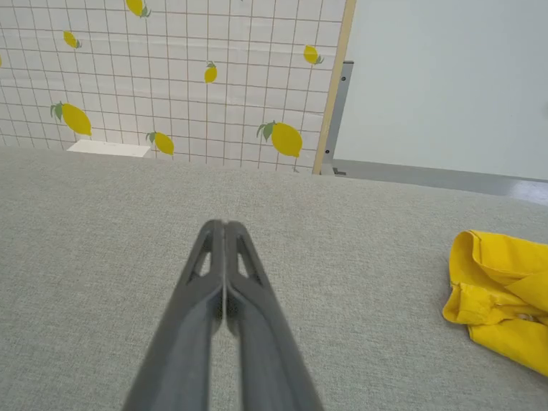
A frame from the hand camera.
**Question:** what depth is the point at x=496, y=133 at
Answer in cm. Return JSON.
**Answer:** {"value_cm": 109.3}

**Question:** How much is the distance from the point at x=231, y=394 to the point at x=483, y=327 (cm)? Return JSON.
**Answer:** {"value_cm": 17.4}

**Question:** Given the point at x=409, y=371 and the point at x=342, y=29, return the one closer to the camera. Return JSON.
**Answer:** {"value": "point at x=409, y=371"}

